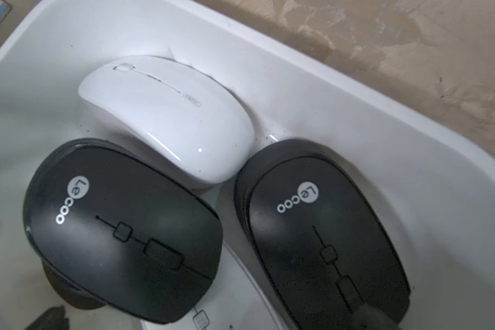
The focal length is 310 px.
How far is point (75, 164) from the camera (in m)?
0.14
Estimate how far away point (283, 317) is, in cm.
15.1
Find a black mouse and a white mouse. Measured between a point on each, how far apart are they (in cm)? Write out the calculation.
Black mouse: at (123, 234), depth: about 13.1 cm
White mouse: at (166, 102), depth: about 16.6 cm
Difference in the image plane: about 5.9 cm
Depth difference = 16.6 - 13.1 = 3.5 cm
Total distance = sqrt(difference in the image plane^2 + depth difference^2) = sqrt(5.9^2 + 3.5^2) = 6.9 cm
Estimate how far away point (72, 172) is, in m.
0.14
